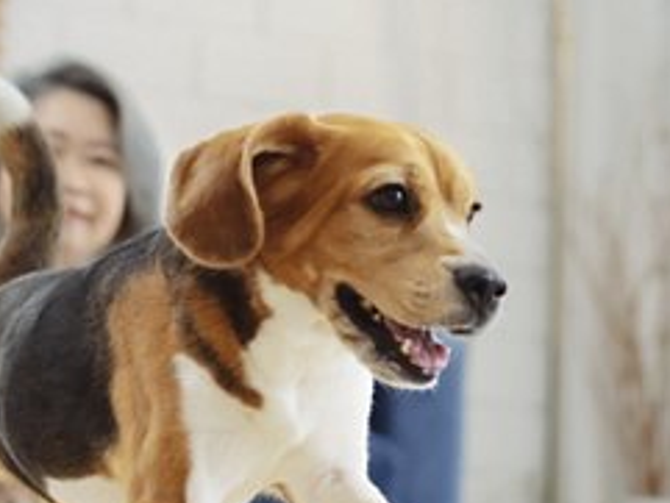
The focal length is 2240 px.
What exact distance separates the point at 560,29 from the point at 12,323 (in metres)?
2.91

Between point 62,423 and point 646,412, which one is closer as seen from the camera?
point 62,423

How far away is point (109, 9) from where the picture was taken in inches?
172

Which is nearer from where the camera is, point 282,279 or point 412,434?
point 282,279

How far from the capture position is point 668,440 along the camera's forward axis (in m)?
4.47

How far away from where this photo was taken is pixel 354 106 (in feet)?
15.0

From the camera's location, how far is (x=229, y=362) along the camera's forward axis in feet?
4.16

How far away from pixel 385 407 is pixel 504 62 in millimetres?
1581

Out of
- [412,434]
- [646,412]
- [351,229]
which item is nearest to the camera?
[351,229]

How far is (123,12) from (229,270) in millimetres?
3148

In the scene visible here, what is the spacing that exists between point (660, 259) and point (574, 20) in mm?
544

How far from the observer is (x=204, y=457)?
4.12 ft

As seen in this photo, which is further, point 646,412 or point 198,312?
point 646,412

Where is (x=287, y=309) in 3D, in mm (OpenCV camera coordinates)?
(-27, 33, 1282)

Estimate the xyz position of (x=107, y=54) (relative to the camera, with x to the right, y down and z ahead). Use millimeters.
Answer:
(-442, -382, 4347)

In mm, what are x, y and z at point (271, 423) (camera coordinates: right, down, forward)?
(-37, 99, 1284)

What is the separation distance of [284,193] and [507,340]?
11.1ft

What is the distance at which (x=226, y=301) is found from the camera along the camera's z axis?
50.3 inches

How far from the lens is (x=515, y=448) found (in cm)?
460

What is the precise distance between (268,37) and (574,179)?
0.69 metres

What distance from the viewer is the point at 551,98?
462cm

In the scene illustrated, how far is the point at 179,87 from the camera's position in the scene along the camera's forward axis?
14.4ft

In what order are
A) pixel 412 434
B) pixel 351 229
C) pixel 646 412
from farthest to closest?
pixel 646 412
pixel 412 434
pixel 351 229
